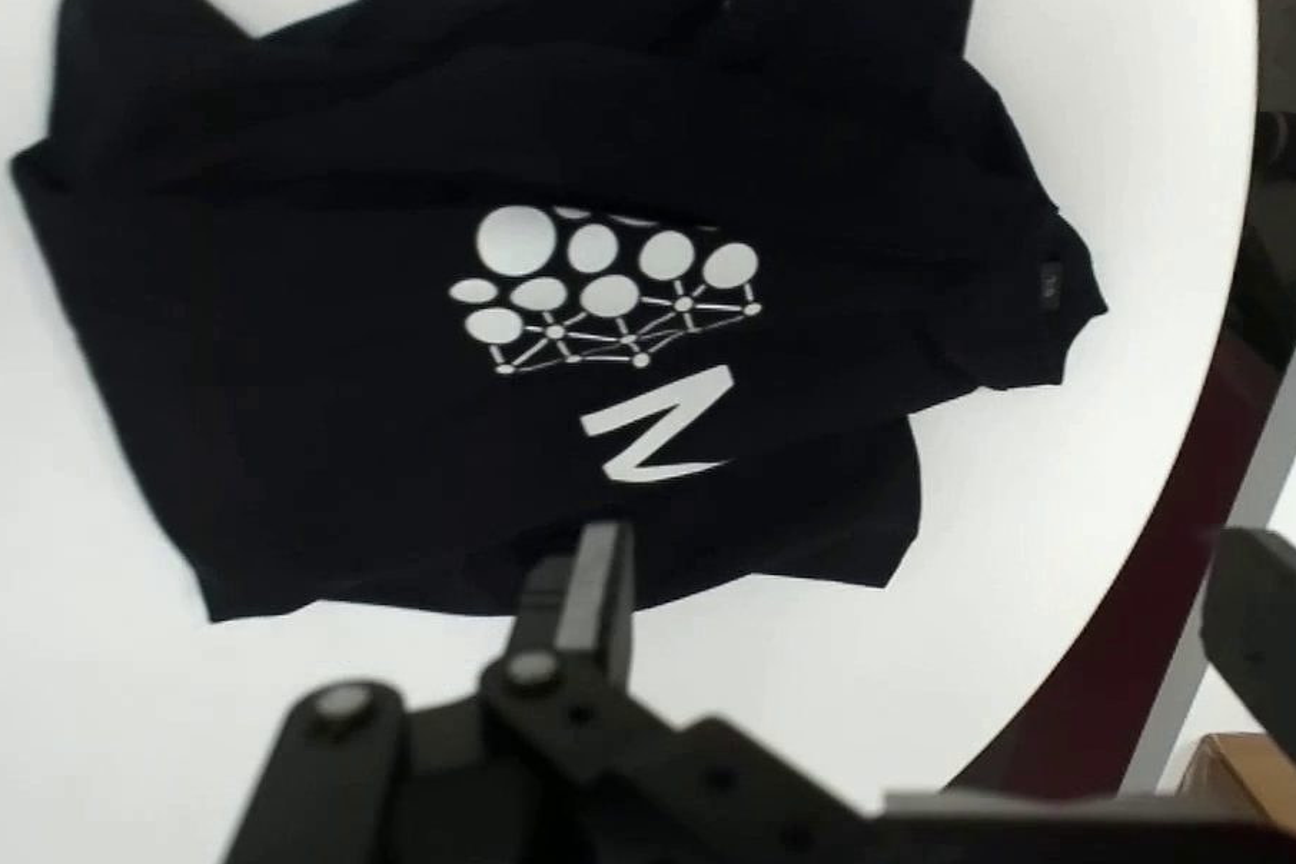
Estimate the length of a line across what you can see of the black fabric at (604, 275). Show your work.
Physical size ≈ 40.3 cm
Edge pixels: (53, 275), (1090, 275)
Apparent size = 1090 - 53 = 1037 px
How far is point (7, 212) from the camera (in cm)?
39.0
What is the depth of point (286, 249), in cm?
36.4
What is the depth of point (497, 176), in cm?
36.0
